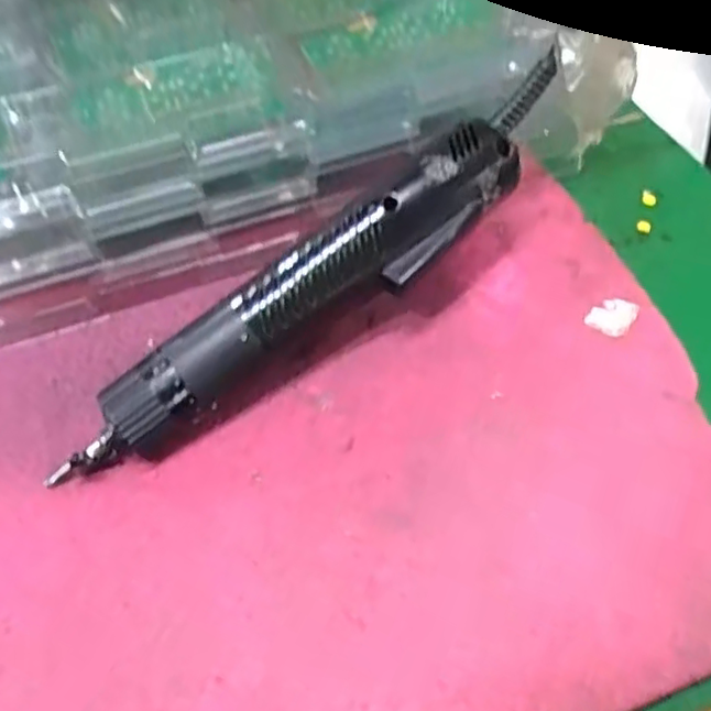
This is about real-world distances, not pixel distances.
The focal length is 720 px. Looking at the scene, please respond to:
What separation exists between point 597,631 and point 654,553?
3.6 cm

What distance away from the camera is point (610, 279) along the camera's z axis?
1.069 feet

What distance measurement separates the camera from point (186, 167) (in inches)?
11.65

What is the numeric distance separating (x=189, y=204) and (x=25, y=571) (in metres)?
0.159

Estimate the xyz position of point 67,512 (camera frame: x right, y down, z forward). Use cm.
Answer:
(-11.0, 6.0, 27.5)

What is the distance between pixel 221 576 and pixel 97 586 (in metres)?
0.045

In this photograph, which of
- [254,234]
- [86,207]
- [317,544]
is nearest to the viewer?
[317,544]

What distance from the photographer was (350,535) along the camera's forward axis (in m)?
0.264

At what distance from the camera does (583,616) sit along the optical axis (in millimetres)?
242

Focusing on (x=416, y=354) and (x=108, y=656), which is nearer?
(x=108, y=656)

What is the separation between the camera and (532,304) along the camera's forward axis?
1.052ft

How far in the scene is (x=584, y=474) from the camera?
10.71 inches

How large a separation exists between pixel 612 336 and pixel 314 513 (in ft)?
0.482

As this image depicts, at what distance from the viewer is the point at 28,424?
297 millimetres

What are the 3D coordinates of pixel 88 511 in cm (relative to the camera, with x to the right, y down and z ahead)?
(-10.2, 5.9, 27.5)

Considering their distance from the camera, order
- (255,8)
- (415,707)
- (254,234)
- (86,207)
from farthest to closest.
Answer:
(255,8) → (254,234) → (86,207) → (415,707)

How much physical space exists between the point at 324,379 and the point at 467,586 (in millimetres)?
102

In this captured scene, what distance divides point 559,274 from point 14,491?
247 mm

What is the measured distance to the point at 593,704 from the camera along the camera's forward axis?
0.228 metres

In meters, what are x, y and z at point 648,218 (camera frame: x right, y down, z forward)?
(0.146, -0.068, 0.360)

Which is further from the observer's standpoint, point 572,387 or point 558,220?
point 558,220

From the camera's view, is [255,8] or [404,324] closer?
[404,324]

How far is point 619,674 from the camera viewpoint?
232mm
